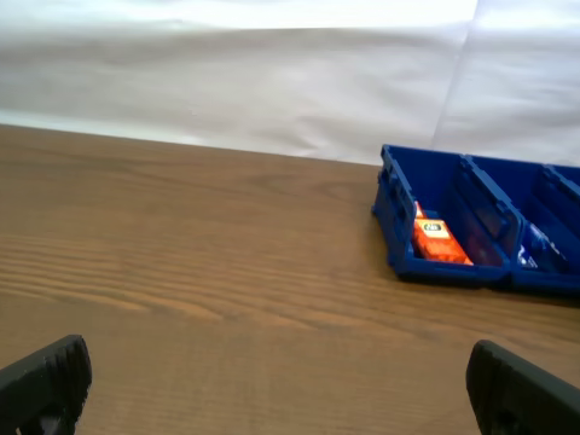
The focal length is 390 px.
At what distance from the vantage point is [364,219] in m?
0.482

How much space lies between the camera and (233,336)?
1.002 ft

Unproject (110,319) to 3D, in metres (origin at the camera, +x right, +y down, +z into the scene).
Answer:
(-0.143, 0.081, 0.303)

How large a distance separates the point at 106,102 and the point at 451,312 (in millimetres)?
544

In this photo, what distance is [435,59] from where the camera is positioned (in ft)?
1.735

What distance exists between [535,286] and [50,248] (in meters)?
0.467

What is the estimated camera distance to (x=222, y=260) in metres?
0.383

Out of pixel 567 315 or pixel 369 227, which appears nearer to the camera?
pixel 567 315

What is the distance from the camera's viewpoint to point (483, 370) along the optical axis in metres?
0.087

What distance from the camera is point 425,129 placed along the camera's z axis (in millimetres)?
581

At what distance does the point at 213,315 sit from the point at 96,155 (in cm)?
35.1

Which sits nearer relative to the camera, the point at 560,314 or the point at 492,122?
the point at 560,314

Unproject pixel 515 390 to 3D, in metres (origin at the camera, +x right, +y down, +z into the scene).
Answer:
(0.042, 0.033, 0.075)

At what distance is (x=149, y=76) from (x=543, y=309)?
1.835ft

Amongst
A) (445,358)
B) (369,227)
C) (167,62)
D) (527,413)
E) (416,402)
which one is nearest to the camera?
(527,413)

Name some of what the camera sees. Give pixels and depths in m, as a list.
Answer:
- plain white backdrop sheet (193,73): 0.552 m

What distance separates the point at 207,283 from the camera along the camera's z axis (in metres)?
0.353

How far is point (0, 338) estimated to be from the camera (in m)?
0.274
